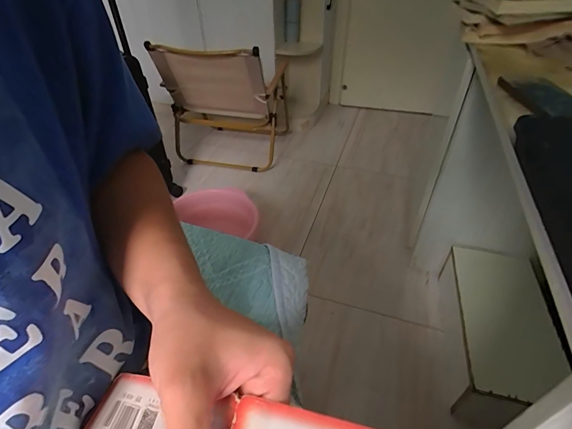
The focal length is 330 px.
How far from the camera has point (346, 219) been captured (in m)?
1.39

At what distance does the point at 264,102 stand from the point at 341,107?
39.68 inches

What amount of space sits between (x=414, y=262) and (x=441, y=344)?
287mm

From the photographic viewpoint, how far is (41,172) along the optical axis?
0.656 feet

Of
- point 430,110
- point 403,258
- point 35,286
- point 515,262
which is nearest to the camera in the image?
point 35,286

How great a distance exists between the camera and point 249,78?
4.554 feet

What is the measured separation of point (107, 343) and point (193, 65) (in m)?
1.40

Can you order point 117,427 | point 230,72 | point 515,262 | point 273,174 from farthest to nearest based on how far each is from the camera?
point 273,174 > point 230,72 > point 515,262 > point 117,427

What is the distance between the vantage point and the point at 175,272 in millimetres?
225

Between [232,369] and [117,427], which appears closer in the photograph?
[232,369]

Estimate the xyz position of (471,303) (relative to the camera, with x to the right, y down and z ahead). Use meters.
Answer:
(0.585, 0.280, 1.038)

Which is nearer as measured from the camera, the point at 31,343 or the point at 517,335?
the point at 31,343

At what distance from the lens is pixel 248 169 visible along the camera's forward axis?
1.67 metres

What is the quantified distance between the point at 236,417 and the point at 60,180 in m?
0.18

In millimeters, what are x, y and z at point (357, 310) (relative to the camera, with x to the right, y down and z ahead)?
(224, 302, 1038)

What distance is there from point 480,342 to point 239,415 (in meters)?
1.09

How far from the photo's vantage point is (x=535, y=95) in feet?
1.51

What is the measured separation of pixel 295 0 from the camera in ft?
5.74

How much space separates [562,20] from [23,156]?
92.6 centimetres

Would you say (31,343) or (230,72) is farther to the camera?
(230,72)

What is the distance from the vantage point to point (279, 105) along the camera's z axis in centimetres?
179.4

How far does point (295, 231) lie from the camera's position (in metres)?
1.48

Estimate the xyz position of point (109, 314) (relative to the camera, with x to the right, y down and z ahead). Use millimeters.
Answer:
(-148, 84, 276)
